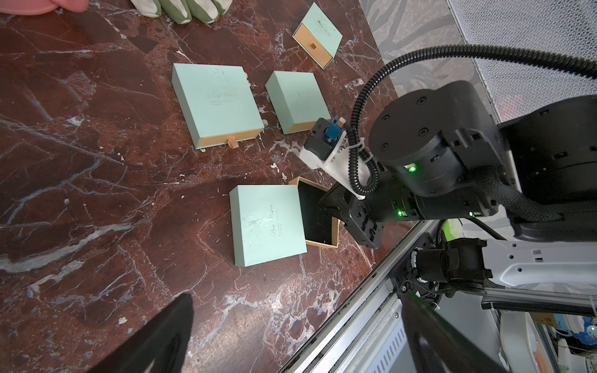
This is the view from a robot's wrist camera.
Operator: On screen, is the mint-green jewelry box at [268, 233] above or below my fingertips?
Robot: above
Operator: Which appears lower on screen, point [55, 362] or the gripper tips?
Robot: point [55, 362]
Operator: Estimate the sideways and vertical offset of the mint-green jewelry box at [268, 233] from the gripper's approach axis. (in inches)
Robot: 1.4 in left, 3.3 in down
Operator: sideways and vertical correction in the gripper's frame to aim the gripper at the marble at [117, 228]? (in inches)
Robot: 7.3 in left, 1.8 in down
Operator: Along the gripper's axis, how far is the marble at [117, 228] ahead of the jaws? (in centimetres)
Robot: around 11.1 cm
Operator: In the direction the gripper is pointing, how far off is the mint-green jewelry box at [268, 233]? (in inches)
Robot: around 5.9 in
